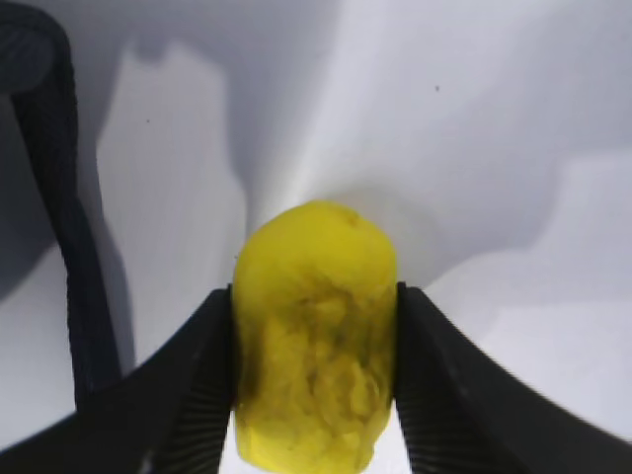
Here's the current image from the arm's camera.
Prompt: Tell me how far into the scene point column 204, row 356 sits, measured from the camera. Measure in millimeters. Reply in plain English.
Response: In this image, the depth of point column 204, row 356 is roughly 86 millimeters.

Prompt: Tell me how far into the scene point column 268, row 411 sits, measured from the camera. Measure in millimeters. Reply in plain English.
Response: In this image, the depth of point column 268, row 411 is roughly 104 millimeters.

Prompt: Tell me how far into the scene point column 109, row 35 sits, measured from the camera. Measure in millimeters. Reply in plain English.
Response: In this image, the depth of point column 109, row 35 is roughly 149 millimeters.

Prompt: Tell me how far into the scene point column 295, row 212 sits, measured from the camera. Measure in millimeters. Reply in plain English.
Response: In this image, the depth of point column 295, row 212 is roughly 115 millimeters.

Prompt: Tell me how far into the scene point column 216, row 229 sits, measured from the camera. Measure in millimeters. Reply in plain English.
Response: In this image, the depth of point column 216, row 229 is roughly 152 millimeters.

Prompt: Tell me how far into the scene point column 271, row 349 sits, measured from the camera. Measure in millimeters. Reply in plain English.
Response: In this image, the depth of point column 271, row 349 is roughly 103 millimeters.

